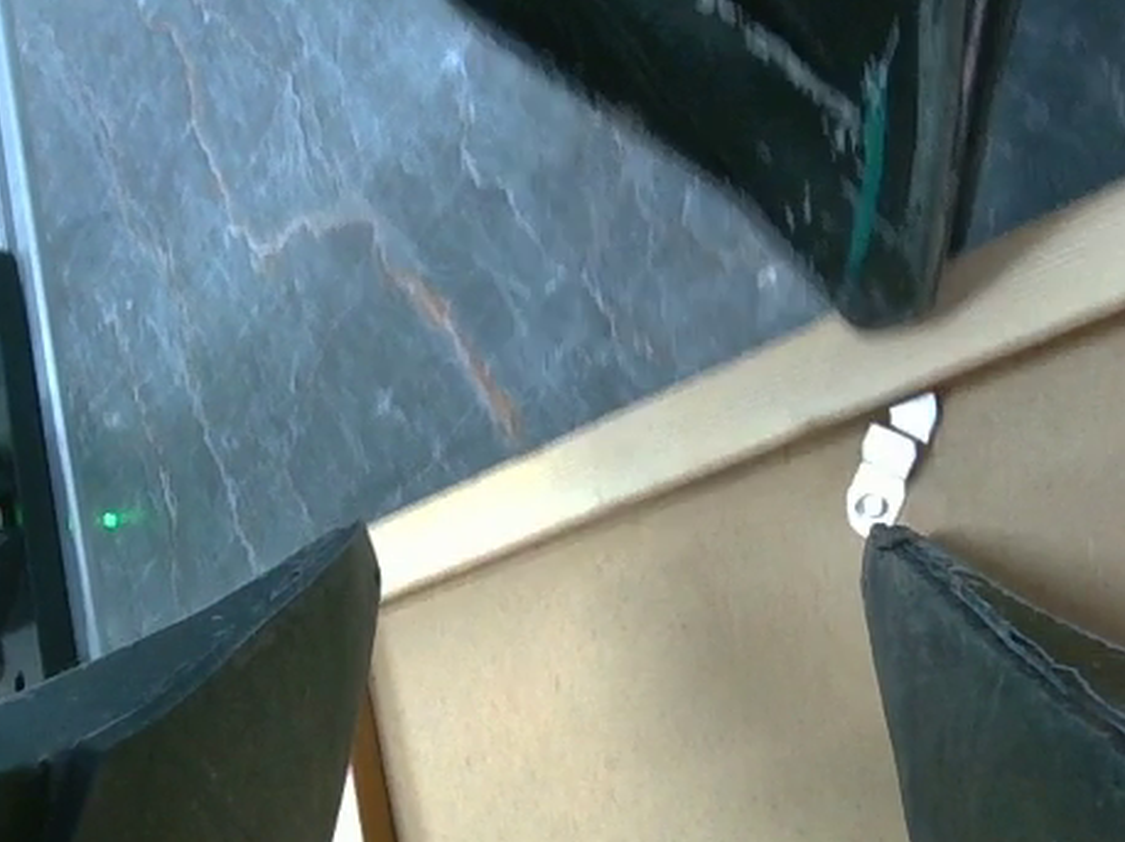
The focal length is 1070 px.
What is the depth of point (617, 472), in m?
0.18
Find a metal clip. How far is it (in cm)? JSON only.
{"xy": [897, 438], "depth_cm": 15.5}
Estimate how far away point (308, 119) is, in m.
0.27
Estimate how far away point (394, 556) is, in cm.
21.6
